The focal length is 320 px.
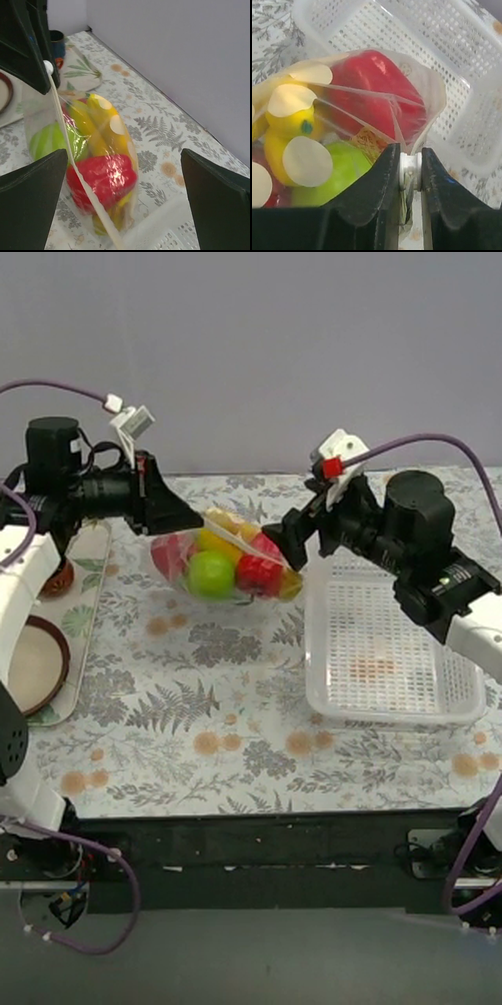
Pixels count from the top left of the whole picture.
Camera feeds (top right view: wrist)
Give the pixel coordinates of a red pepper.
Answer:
(376,92)

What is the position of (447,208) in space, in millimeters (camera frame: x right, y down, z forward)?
(17, 20, 76)

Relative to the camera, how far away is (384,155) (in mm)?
128

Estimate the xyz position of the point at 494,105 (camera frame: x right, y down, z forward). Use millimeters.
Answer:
(208, -35, 538)

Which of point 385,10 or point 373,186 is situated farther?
point 385,10

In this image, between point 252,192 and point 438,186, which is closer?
point 438,186

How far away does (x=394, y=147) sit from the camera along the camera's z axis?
14.0cm

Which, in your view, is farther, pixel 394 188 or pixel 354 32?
pixel 354 32

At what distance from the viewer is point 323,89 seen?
0.23 m

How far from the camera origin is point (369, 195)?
8.7cm

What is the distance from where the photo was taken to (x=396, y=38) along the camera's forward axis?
0.58 m

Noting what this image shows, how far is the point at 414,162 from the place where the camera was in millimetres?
130

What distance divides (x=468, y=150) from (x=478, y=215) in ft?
1.62

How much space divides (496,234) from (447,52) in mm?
614

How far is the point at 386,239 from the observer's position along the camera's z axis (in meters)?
0.08

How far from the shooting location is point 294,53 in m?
0.48

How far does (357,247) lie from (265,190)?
0.517ft

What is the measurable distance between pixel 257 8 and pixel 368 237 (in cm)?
50.0
